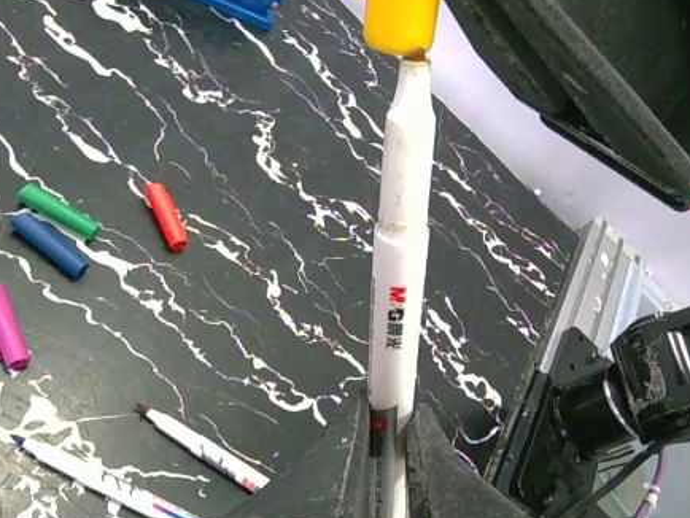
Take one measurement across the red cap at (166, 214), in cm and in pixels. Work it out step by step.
True size ≈ 4.5 cm
Edges: (153, 183), (182, 249)
Apparent size = √((182 − 153)² + (249 − 183)²) = 72 px
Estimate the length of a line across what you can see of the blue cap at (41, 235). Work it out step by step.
True size ≈ 4.4 cm
Edges: (18, 215), (84, 271)
Apparent size = √((84 − 18)² + (271 − 215)²) = 87 px
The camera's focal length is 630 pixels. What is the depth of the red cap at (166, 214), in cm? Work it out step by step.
Depth = focal length × true size / apparent size = 630 × 4.5 / 72 = 39.4 cm
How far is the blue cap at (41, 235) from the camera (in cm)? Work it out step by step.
Depth = focal length × true size / apparent size = 630 × 4.4 / 87 = 31.9 cm
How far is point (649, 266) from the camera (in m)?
0.726
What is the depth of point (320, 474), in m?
0.099
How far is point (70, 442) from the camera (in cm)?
30.2
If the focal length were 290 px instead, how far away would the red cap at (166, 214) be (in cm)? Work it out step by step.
Depth = focal length × true size / apparent size = 290 × 4.5 / 72 = 18.1 cm
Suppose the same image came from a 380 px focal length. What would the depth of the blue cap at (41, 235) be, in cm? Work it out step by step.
Depth = focal length × true size / apparent size = 380 × 4.4 / 87 = 19.2 cm
